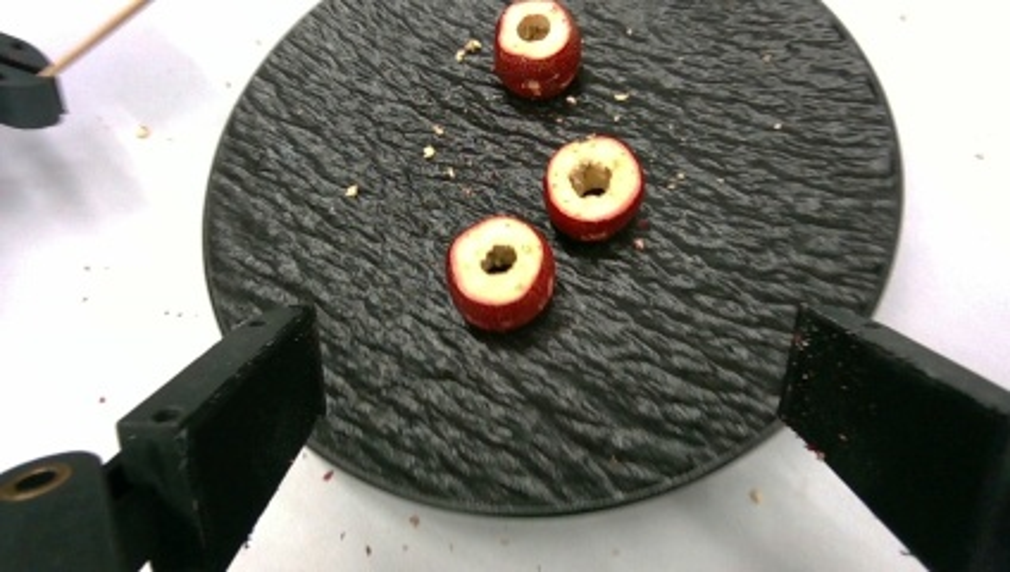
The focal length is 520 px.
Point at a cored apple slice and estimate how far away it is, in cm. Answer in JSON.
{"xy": [499, 265], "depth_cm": 14.3}
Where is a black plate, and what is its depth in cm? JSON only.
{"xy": [570, 415], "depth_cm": 13.3}
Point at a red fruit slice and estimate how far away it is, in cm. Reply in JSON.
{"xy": [537, 39], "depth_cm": 17.1}
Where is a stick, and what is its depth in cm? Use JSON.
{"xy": [46, 72], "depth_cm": 17.5}
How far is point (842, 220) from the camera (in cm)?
13.6
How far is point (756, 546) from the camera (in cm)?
13.0
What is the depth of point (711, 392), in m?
0.127
